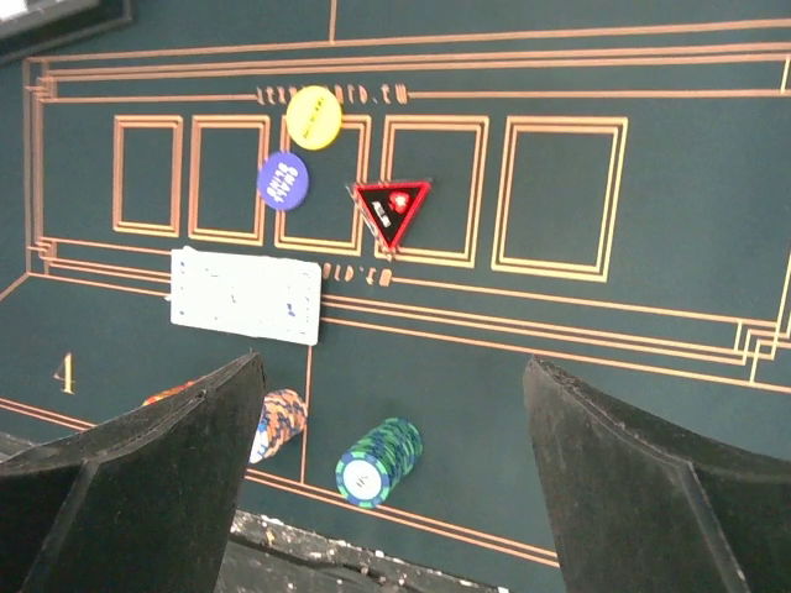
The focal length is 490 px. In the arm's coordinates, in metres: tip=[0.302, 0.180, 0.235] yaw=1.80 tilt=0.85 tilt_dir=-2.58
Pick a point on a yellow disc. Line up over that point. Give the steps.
Yellow disc: pixel (314, 114)
Going straight down, the gripper lands at: (496, 307)
Gap right in the image ≈ -0.146 m
Gap up in the image ≈ 0.150 m
Image right, in the arm's axes = (cos(yaw), sin(yaw)) = (cos(1.80), sin(1.80)) = (-0.227, 0.974)
Image up, in the arm's axes = (-sin(yaw), cos(yaw)) = (-0.974, -0.227)
Move = gap right * image right + gap up * image up = -0.146 * (-0.227, 0.974) + 0.150 * (-0.974, -0.227) = (-0.113, -0.176) m
Goal = tip + move = (0.302, 0.180) + (-0.113, -0.176) = (0.189, 0.004) m
Length of the move = sqrt((-0.113)^2 + (-0.176)^2) = 0.209 m
Lined up already (within 0.02 m)? 0.209 >= 0.02, so no
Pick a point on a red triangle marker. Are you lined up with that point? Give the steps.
Red triangle marker: pixel (388, 204)
Going straight down, the gripper lands at: (496, 307)
Gap right in the image ≈ -0.081 m
Gap up in the image ≈ 0.076 m
Image right, in the arm's axes = (cos(yaw), sin(yaw)) = (cos(1.80), sin(1.80)) = (-0.227, 0.974)
Image up, in the arm's axes = (-sin(yaw), cos(yaw)) = (-0.974, -0.227)
Move = gap right * image right + gap up * image up = -0.081 * (-0.227, 0.974) + 0.076 * (-0.974, -0.227) = (-0.056, -0.096) m
Goal = tip + move = (0.302, 0.180) + (-0.056, -0.096) = (0.246, 0.084) m
Length of the move = sqrt((-0.056)^2 + (-0.096)^2) = 0.111 m
Lined up (within 0.02 m)? 0.111 >= 0.02, so no
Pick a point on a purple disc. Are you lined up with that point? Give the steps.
Purple disc: pixel (284, 172)
Going straight down, the gripper lands at: (496, 307)
Gap right in the image ≈ -0.174 m
Gap up in the image ≈ 0.106 m
Image right, in the arm's axes = (cos(yaw), sin(yaw)) = (cos(1.80), sin(1.80)) = (-0.227, 0.974)
Image up, in the arm's axes = (-sin(yaw), cos(yaw)) = (-0.974, -0.227)
Move = gap right * image right + gap up * image up = -0.174 * (-0.227, 0.974) + 0.106 * (-0.974, -0.227) = (-0.064, -0.194) m
Goal = tip + move = (0.302, 0.180) + (-0.064, -0.194) = (0.238, -0.014) m
Length of the move = sqrt((-0.064)^2 + (-0.194)^2) = 0.204 m
Lined up (within 0.02 m)? 0.204 >= 0.02, so no
